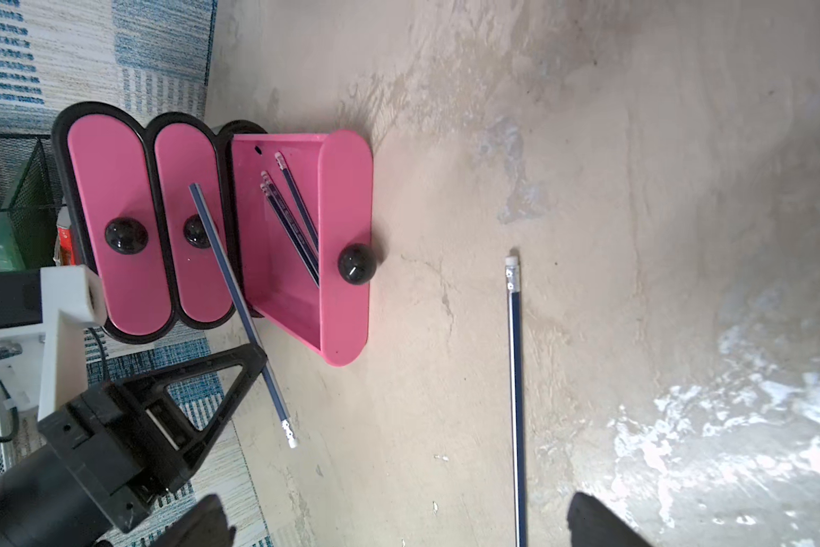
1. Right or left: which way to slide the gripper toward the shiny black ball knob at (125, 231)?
left
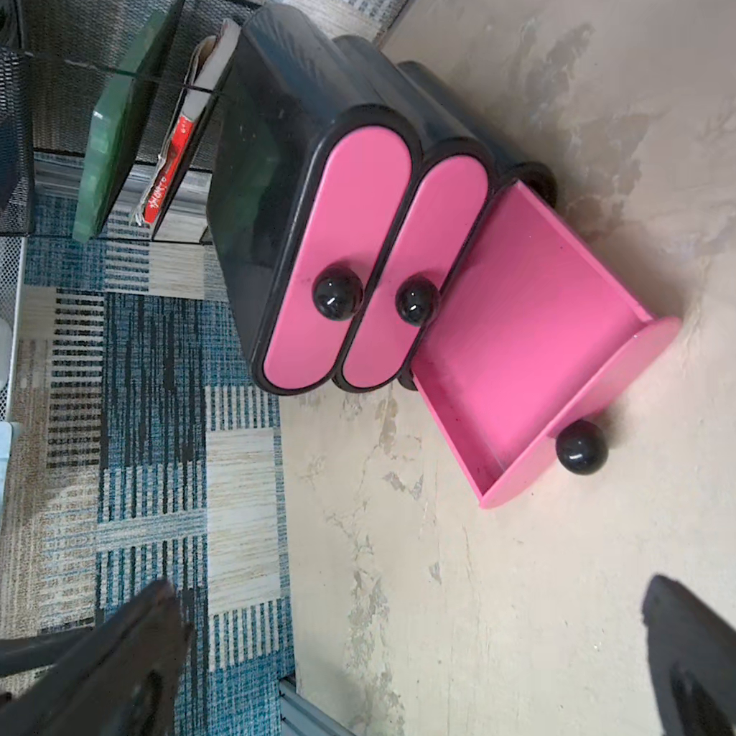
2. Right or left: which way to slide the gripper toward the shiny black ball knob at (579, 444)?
right
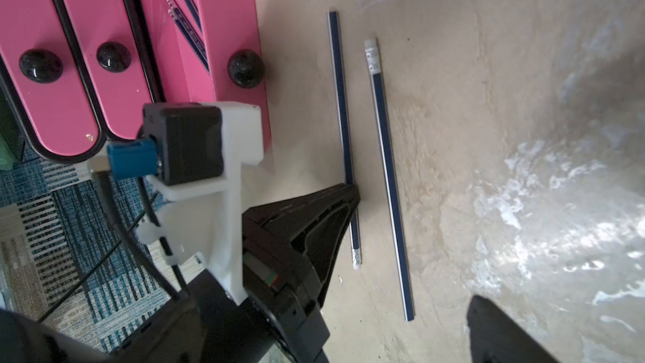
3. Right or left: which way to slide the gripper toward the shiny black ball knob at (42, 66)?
left
